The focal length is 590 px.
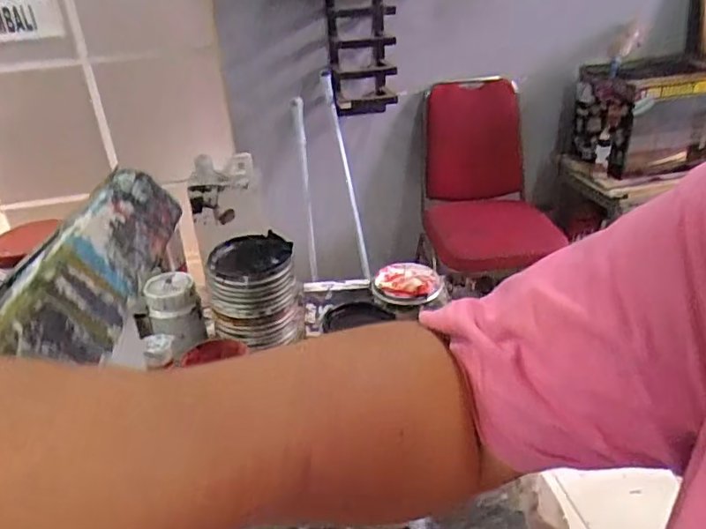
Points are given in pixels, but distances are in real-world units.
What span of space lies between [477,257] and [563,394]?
1.62 m

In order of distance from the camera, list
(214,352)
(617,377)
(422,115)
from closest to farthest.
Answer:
(617,377)
(214,352)
(422,115)

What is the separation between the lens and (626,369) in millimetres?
258

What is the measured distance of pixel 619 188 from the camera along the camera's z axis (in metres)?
2.10

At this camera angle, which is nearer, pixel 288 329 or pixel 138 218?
pixel 138 218

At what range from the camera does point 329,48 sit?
1.73 metres

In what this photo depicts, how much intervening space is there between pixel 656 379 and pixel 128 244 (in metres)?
0.24

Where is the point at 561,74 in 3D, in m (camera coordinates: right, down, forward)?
(0.864, -0.787, 2.435)

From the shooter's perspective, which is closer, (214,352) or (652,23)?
(214,352)

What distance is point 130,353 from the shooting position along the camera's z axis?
584mm

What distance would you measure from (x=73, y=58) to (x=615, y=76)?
1918 mm

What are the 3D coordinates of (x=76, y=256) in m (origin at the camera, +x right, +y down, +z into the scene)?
(-0.106, -0.003, 0.226)

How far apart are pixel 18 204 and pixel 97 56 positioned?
58.4 cm

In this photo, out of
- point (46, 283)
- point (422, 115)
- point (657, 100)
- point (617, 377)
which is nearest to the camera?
point (46, 283)

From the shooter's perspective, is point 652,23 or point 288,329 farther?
point 652,23

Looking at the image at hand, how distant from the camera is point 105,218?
25.7cm

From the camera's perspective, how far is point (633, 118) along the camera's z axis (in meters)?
1.91

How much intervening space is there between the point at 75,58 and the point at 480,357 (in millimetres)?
1828

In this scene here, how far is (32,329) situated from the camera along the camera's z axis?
188 millimetres

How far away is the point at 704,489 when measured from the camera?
0.825 feet

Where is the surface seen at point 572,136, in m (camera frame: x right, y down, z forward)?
(0.843, -0.494, 2.262)

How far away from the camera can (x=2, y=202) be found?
2.09m

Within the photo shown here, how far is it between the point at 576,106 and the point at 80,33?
1.80 meters
